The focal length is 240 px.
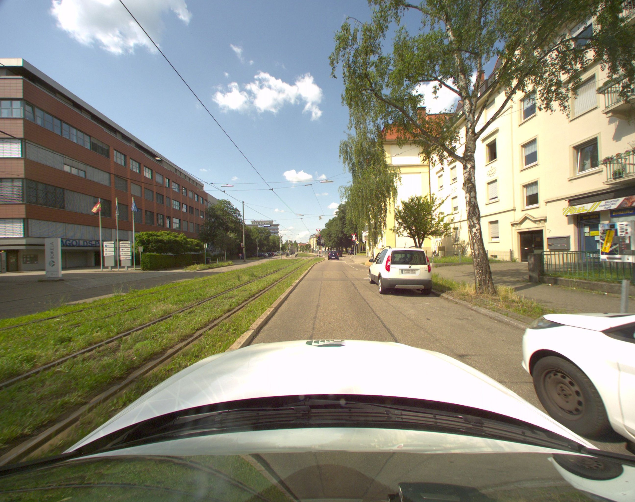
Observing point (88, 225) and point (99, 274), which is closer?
point (99, 274)

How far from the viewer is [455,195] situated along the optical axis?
25.0 metres

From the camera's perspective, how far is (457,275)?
1248 cm

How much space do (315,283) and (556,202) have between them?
597 inches

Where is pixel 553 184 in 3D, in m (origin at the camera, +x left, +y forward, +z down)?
(-13.86, 14.26, -3.86)

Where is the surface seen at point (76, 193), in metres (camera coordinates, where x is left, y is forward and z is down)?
(32.48, 31.47, -7.35)

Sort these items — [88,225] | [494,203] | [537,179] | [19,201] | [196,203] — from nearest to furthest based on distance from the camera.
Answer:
[537,179]
[494,203]
[19,201]
[88,225]
[196,203]

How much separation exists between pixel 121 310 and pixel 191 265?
26277mm

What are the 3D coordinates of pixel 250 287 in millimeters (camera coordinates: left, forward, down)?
(2967, 9923, 1554)

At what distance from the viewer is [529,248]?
1653 cm

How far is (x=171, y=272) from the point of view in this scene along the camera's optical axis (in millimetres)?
22007

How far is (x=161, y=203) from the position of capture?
51.1 metres

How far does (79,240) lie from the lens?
31.4m

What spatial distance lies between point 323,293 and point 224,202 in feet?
171

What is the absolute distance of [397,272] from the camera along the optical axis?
7734 millimetres

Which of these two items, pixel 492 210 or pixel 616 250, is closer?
pixel 616 250

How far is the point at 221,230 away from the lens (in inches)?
1959

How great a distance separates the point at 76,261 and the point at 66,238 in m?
4.76

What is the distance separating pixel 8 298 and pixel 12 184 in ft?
85.4

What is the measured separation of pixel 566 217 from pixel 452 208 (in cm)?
1232

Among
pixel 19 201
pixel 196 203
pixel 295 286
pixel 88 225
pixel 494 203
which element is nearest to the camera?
pixel 295 286

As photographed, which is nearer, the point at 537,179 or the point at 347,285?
the point at 347,285

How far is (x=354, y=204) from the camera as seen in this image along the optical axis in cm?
2164
